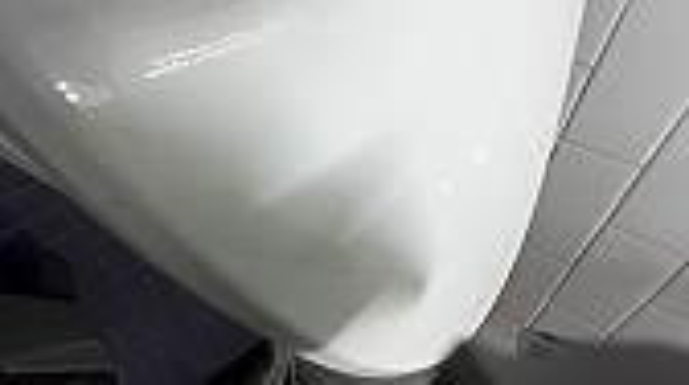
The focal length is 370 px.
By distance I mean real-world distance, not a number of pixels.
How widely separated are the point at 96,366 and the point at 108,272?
0.311 meters

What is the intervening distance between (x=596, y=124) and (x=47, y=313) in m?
0.642

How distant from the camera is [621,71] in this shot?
0.340 meters

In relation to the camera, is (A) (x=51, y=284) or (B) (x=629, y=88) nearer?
(B) (x=629, y=88)

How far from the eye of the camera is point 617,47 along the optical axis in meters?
0.333

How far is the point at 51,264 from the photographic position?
0.500 metres

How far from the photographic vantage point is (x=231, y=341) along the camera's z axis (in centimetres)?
111.5

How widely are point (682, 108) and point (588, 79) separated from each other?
8.1 cm

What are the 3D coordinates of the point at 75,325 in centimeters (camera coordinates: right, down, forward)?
(-31.8, 14.8, 43.8)

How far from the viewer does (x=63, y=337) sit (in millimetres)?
410

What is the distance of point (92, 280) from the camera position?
65.8cm

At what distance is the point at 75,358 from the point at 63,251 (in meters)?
0.265

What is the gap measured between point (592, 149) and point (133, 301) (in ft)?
2.711

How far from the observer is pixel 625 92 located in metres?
0.346

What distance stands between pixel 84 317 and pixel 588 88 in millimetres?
636

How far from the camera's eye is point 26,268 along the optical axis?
490mm

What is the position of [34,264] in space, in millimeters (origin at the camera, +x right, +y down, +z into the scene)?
(-413, 83, 492)

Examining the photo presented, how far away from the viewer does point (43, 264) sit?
492 mm

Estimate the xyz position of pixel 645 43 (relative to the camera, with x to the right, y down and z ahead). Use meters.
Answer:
(0.272, -0.142, 0.321)
